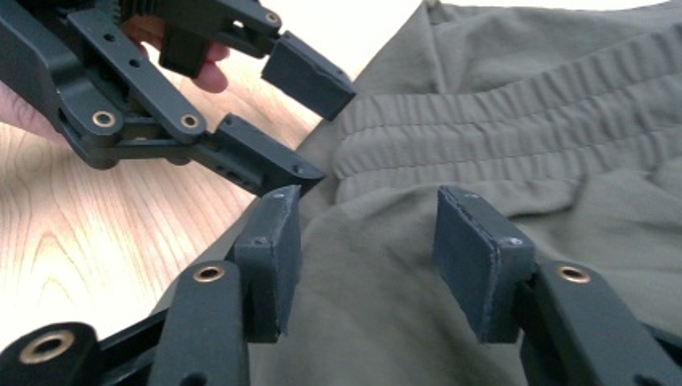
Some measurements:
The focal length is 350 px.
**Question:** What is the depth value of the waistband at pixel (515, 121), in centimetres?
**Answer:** 13.4 cm

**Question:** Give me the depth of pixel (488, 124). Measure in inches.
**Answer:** 5.3 in

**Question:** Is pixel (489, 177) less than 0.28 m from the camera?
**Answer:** yes

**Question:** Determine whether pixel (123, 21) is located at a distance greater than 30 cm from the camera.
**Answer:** no

